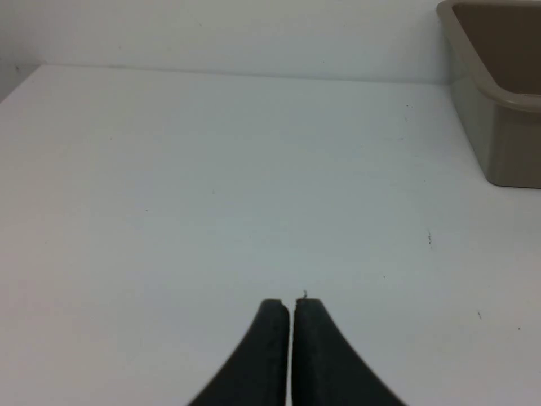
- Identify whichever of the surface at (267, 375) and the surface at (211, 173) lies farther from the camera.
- the surface at (211, 173)
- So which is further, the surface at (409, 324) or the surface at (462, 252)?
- the surface at (462, 252)
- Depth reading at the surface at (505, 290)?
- 329 mm
